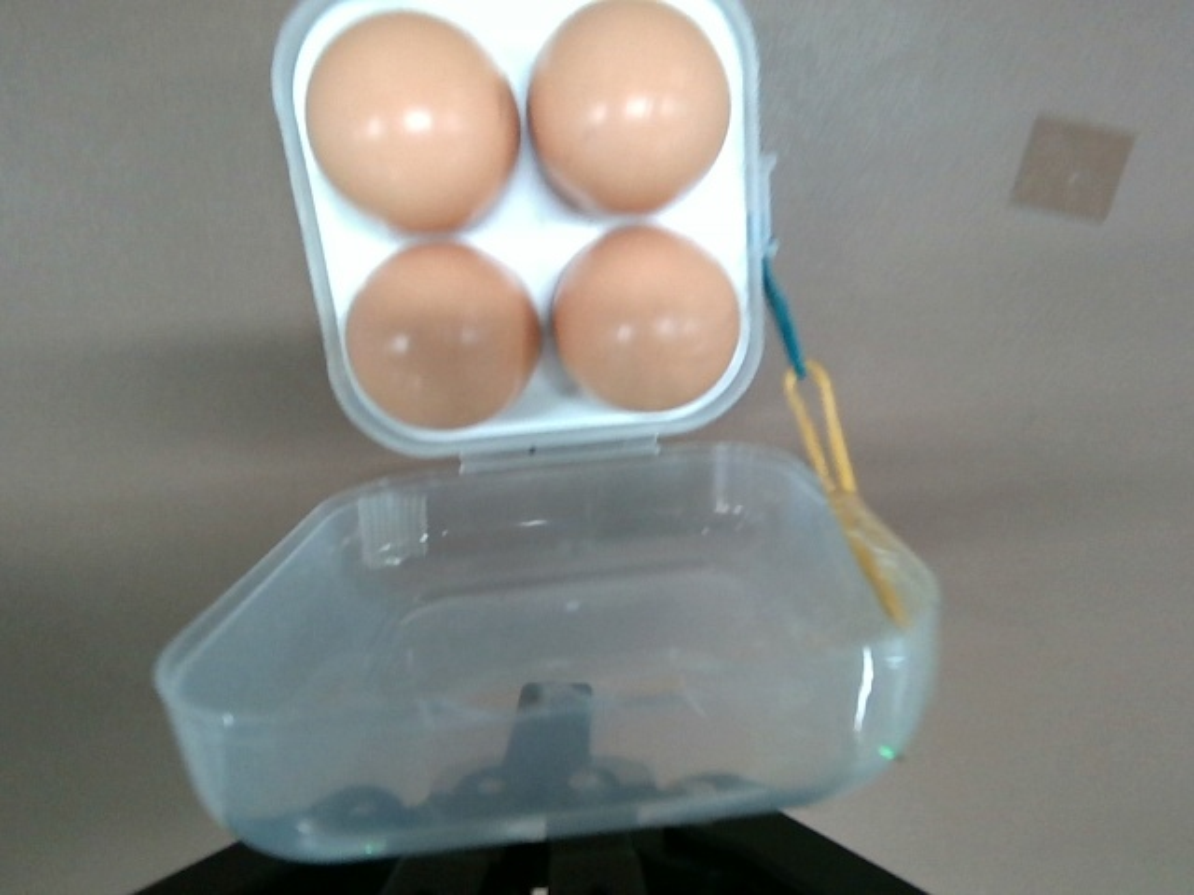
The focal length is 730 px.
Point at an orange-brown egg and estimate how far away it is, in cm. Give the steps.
Pixel: (644, 316)
Endpoints: (562, 278), (731, 362)
Size in the image = sqrt((731 - 562)^2 + (362 - 278)^2) = 189 px
True size ≈ 4.1 cm
Distance = focal length * true size / size in the image = 730 * 4.1 / 189 = 15.8 cm
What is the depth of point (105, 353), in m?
0.199
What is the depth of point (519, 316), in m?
0.154
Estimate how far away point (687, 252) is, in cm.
15.1
